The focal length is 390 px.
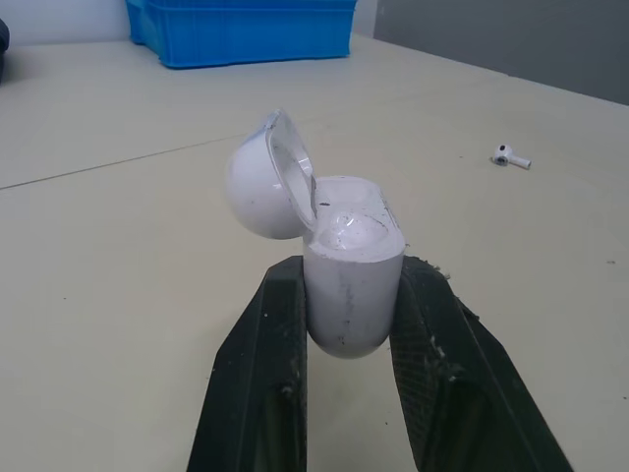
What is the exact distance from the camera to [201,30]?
18.76 inches

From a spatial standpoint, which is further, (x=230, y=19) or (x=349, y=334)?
(x=230, y=19)

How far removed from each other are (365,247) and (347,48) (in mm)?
633

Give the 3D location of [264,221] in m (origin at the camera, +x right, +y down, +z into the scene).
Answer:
(-0.010, -0.003, 0.074)

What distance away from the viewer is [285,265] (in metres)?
0.084

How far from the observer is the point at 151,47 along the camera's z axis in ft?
1.717

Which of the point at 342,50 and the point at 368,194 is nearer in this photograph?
the point at 368,194

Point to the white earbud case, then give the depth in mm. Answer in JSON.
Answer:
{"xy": [350, 262], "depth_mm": 71}

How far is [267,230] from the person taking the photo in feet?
0.252

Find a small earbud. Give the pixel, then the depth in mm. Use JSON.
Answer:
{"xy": [511, 156], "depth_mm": 330}

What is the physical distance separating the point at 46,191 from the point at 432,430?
27.1 centimetres

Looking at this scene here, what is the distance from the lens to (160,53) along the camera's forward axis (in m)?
0.483

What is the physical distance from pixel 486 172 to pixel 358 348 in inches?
11.07

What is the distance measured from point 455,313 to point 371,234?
0.83 inches

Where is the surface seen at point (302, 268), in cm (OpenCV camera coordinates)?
(-0.3, 0.7, 8.3)

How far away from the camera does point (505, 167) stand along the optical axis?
0.328m

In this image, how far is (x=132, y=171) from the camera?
0.277m

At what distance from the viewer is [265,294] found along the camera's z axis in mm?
73

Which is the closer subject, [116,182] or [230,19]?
[116,182]
